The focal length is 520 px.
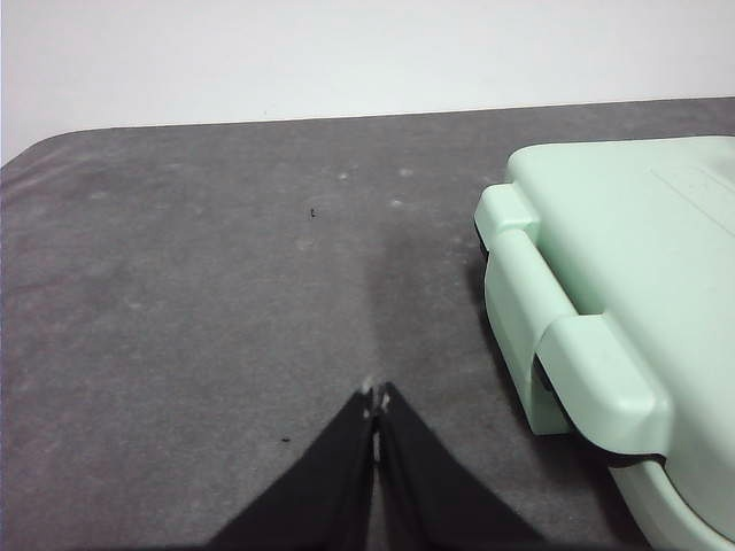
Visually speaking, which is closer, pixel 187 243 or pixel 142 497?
pixel 142 497

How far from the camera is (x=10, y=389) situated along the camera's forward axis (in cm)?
28.8

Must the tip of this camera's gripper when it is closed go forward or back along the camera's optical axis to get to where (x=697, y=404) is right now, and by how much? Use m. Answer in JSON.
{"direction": "forward", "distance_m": 0.035}

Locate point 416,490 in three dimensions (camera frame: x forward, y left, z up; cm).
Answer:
(7.7, -0.6, -3.2)

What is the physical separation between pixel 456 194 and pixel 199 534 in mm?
354

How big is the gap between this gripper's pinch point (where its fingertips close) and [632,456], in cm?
10.1

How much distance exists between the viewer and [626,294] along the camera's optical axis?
0.661ft

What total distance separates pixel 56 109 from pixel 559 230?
0.649m

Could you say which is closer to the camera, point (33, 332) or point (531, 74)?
point (33, 332)

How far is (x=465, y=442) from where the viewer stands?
0.826 feet

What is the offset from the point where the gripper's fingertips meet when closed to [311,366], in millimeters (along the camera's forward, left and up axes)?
(174, 38, -22)

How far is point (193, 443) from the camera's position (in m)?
0.256

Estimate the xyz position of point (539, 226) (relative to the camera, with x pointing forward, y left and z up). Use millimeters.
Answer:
(270, -84, 26)

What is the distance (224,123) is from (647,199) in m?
0.558

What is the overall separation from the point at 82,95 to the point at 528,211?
0.600 metres

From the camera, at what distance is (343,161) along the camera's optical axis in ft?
1.837

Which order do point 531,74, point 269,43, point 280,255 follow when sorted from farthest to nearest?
point 531,74 → point 269,43 → point 280,255

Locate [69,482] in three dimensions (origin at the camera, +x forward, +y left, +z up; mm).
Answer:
(239, 140, -94)

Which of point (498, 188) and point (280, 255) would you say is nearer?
point (498, 188)

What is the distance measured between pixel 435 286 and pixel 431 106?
40.7 cm

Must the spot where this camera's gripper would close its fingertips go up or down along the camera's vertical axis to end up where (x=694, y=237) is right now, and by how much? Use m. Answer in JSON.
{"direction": "up", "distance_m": 0.047}

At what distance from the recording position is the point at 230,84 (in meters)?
0.651

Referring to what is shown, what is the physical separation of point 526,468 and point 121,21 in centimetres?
63.9

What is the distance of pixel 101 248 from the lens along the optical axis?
1.356ft

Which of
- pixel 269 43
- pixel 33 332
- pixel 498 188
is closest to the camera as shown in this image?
pixel 498 188

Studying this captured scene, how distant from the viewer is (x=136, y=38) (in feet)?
2.012

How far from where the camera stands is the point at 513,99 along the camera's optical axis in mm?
699
